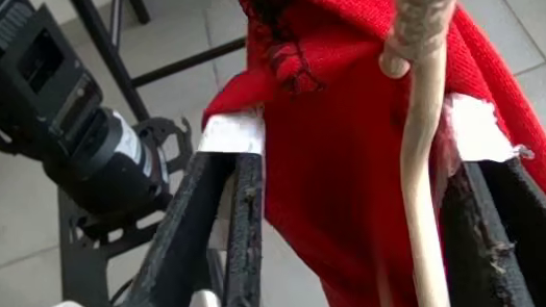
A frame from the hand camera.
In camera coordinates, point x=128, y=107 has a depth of 141.9 centimeters.
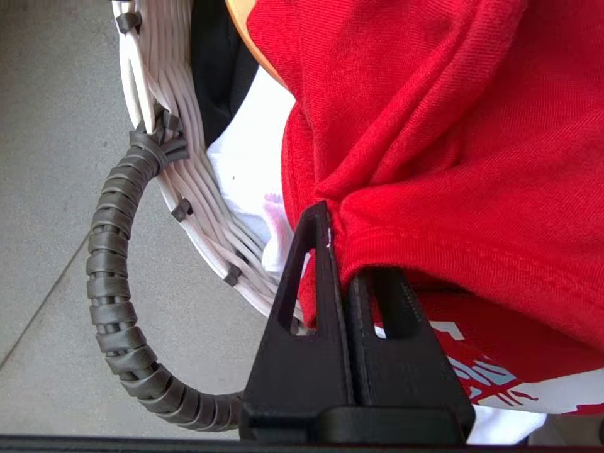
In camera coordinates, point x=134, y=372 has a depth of 12.6 centimeters.
